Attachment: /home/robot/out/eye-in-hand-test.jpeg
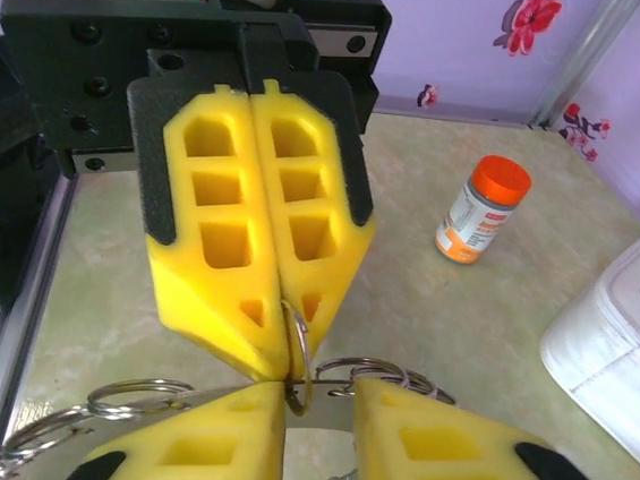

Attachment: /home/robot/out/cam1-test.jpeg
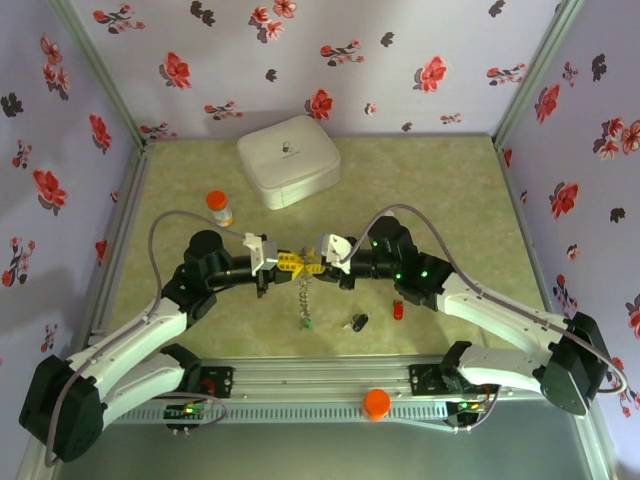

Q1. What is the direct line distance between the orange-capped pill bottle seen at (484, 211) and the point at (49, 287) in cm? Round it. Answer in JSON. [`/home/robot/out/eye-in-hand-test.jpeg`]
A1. {"answer_cm": 38}

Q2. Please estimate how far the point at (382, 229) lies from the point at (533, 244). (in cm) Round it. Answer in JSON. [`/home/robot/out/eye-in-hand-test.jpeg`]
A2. {"answer_cm": 19}

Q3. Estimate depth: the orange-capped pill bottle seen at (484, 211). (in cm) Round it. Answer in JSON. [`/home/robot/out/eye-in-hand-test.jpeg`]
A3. {"answer_cm": 41}

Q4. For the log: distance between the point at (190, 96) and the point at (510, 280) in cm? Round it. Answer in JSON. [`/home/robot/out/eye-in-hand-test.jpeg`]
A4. {"answer_cm": 45}

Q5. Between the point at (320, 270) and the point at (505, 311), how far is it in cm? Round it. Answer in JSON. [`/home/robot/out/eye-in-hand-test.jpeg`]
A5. {"answer_cm": 40}

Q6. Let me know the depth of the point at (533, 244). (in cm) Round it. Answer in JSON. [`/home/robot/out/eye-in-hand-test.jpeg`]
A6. {"answer_cm": 52}

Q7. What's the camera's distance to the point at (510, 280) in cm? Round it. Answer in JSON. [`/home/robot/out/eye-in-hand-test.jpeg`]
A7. {"answer_cm": 47}

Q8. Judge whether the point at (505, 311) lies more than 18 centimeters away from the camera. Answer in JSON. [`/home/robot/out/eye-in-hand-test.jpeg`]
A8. {"answer": true}

